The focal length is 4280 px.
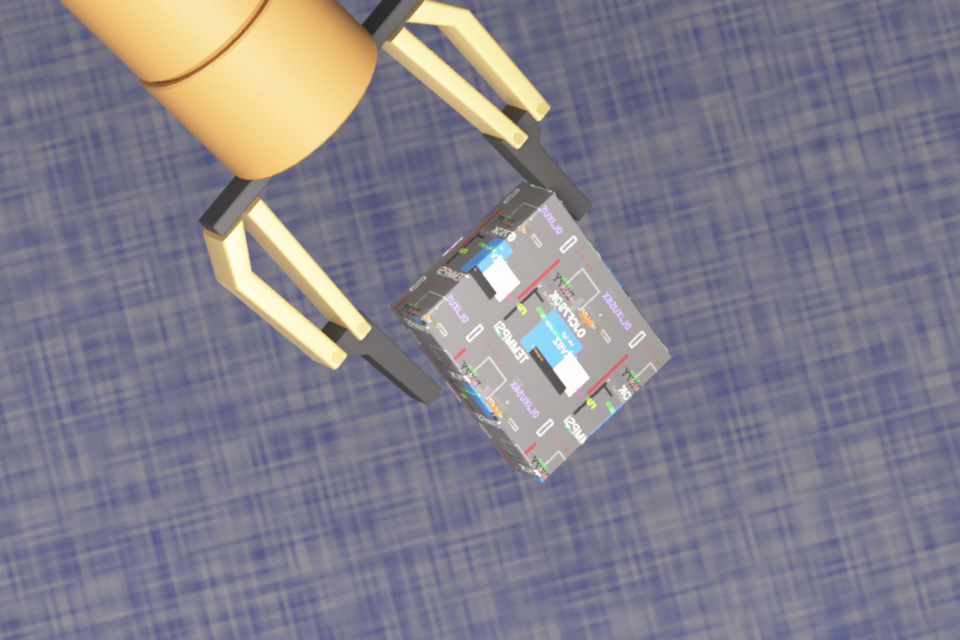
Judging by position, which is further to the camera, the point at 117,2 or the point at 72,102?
the point at 72,102

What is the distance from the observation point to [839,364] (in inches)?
78.54

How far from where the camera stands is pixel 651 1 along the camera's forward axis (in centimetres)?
201.8

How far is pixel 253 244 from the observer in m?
2.002

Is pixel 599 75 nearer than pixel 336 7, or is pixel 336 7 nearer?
pixel 336 7

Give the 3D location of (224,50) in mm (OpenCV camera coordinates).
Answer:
(-94, -99, 1571)

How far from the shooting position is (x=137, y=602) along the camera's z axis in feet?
6.494

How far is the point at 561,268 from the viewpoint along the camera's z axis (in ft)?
5.500

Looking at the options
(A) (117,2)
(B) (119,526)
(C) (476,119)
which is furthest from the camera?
(B) (119,526)

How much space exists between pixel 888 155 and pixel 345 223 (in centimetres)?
25.7

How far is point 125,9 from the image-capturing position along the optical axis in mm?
1558

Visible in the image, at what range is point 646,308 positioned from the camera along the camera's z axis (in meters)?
1.998

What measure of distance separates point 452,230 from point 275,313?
15.15 inches

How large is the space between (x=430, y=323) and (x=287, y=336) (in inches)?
2.19

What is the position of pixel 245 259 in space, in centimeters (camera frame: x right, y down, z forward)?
(-8.9, -2.3, 161.5)

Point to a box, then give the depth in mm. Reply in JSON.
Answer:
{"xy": [531, 330], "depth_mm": 1675}

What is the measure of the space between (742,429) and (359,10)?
267mm

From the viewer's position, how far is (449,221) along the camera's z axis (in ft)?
6.574
